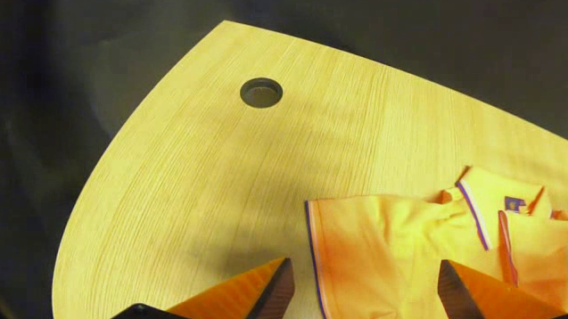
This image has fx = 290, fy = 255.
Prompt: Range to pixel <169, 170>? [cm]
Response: 30.8 cm

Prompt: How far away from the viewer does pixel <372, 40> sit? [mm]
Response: 389 mm

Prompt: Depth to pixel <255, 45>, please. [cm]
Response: 43.1 cm

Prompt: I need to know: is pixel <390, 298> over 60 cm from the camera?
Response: No

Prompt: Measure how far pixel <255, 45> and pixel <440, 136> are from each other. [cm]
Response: 33.1 cm

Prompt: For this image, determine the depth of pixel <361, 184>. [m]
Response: 0.313 m

